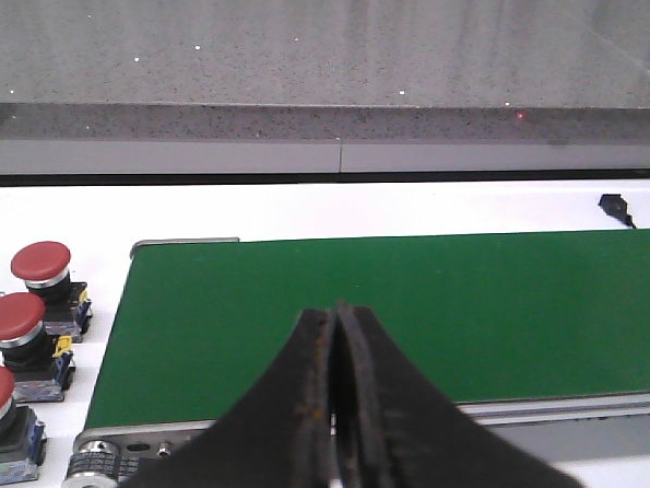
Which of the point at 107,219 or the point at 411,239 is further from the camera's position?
the point at 107,219

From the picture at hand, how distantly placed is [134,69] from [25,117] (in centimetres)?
12.0

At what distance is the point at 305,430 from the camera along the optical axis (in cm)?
7.0

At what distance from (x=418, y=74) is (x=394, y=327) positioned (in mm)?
357

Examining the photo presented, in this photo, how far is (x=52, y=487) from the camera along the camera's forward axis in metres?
0.337

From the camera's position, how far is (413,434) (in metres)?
0.069

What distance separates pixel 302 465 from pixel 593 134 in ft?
2.006

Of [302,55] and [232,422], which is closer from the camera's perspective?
[232,422]

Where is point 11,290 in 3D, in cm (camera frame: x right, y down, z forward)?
(-26.0, 3.8, 45.4)

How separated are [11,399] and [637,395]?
0.359 m

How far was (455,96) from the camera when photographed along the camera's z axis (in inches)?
22.04

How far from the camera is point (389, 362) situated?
0.300ft

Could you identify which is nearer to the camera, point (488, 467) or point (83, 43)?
point (488, 467)

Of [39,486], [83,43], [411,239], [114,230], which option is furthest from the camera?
[83,43]

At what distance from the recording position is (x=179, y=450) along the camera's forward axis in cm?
6.5

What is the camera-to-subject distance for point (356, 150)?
58.1 cm

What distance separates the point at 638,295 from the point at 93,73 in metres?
0.542

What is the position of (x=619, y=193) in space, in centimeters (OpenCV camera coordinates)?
(33.3, -5.8, 60.3)

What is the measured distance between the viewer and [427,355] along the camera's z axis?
0.335 meters

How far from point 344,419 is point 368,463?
0.118ft

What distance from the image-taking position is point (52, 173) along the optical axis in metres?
0.571

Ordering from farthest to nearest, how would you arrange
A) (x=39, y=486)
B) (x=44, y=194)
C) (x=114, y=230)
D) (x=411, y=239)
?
(x=44, y=194)
(x=114, y=230)
(x=411, y=239)
(x=39, y=486)

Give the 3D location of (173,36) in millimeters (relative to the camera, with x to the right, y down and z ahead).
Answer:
(-187, -255, 657)
